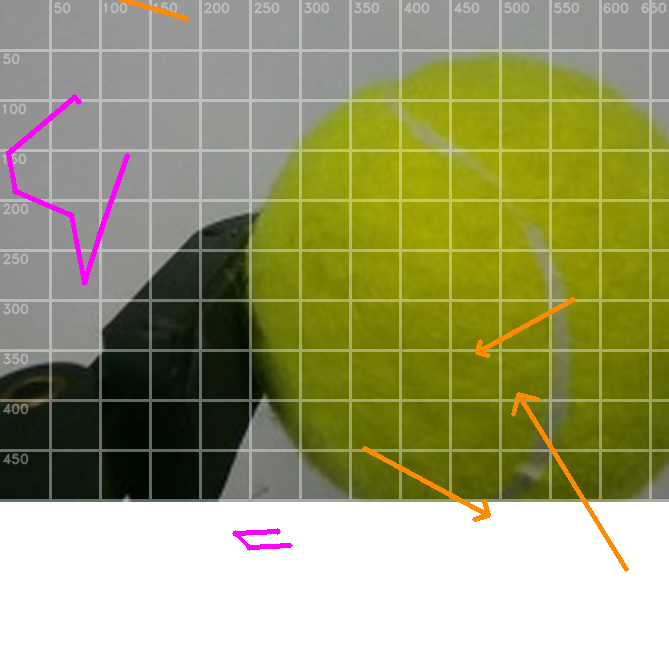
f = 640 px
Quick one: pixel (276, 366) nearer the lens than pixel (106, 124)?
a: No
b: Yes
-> b
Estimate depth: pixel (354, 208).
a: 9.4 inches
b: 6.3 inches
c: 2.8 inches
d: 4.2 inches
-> c
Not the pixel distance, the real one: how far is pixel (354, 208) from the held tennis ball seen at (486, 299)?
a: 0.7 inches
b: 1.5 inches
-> a
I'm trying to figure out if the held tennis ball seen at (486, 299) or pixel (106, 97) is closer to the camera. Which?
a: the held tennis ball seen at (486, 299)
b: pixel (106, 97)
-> a
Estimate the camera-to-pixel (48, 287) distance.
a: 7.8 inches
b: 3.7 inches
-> a
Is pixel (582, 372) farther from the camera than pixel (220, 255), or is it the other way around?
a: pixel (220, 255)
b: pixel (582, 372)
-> a
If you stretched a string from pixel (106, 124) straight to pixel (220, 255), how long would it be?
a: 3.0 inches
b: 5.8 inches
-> b
